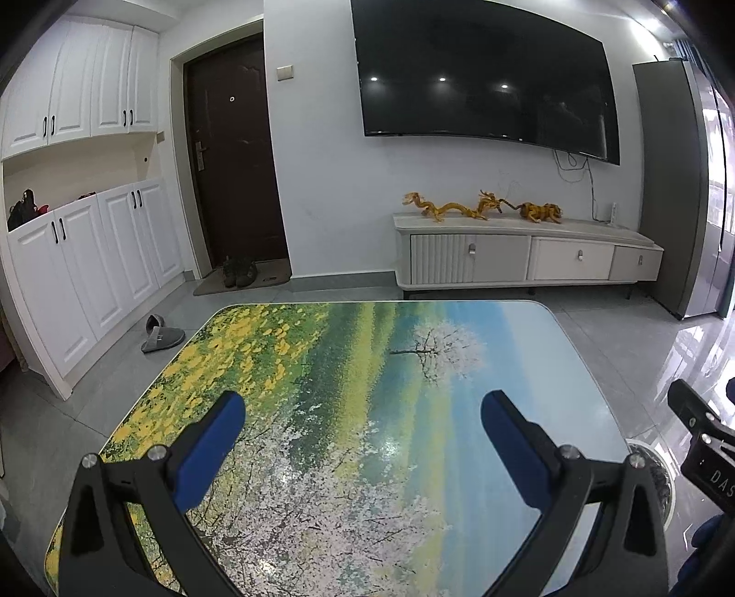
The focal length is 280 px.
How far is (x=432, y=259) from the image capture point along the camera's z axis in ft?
3.90

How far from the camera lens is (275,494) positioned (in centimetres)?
18.9

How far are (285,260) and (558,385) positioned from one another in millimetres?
2140

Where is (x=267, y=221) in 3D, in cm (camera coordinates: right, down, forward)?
(-75.9, -69.8, 206.4)

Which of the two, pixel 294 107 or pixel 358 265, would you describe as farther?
pixel 358 265

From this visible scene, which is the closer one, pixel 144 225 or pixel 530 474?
pixel 530 474

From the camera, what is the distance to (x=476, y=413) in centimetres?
24.8

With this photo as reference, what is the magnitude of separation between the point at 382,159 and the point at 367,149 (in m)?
0.09

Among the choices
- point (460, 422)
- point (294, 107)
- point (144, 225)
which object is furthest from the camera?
point (144, 225)

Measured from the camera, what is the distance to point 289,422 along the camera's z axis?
0.26 meters

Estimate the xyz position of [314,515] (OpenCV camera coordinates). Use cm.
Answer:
(-3.8, 15.9, 17.3)

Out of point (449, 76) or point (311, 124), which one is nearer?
point (449, 76)

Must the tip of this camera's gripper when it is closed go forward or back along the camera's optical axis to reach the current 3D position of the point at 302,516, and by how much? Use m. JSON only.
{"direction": "forward", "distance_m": 0.041}

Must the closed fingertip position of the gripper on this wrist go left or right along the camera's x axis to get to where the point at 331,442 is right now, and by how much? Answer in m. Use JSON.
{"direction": "left", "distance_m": 0.029}

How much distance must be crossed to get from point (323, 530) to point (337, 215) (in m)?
1.43

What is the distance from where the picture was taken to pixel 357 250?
4.978ft

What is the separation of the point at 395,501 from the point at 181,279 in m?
2.43

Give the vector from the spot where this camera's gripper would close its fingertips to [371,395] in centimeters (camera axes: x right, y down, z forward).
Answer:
(0.8, 5.5, 15.5)

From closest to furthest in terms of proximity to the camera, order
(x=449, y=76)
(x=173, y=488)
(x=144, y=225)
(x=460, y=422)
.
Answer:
(x=173, y=488) → (x=460, y=422) → (x=449, y=76) → (x=144, y=225)

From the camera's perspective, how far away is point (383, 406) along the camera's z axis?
271 millimetres

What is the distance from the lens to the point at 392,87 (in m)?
1.01

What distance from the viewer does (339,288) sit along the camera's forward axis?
1.62 metres

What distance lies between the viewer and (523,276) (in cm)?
120.7

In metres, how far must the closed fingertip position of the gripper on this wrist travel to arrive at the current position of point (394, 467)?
0.13

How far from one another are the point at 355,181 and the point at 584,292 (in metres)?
1.50

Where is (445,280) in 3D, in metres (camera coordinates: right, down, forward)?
(0.372, -0.130, 1.240)

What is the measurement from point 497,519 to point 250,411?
10.22 inches
